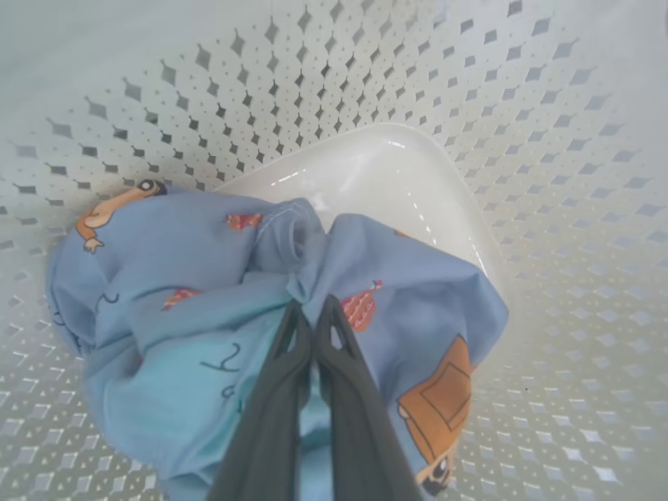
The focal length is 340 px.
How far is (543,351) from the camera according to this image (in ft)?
0.60

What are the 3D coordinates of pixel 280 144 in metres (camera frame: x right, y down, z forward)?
(-0.034, -0.067, 0.218)

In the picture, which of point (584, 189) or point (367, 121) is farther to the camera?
point (367, 121)

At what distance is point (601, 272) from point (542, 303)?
3.6cm

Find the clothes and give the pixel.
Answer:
(179,278)

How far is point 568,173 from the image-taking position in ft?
0.53

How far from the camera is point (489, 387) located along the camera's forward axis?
196 millimetres

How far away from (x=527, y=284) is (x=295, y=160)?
166 millimetres

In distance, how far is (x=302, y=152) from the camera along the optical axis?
23.5 centimetres

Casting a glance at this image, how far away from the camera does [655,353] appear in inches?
5.42

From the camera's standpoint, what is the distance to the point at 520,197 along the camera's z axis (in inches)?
7.33

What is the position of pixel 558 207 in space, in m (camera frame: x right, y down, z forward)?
(0.110, -0.021, 0.171)

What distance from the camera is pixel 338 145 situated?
0.24 metres

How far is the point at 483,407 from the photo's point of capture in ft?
0.61

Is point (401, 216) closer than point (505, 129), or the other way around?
point (505, 129)

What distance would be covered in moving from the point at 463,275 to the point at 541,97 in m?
0.10

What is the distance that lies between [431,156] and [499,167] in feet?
0.15

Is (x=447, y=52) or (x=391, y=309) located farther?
(x=447, y=52)
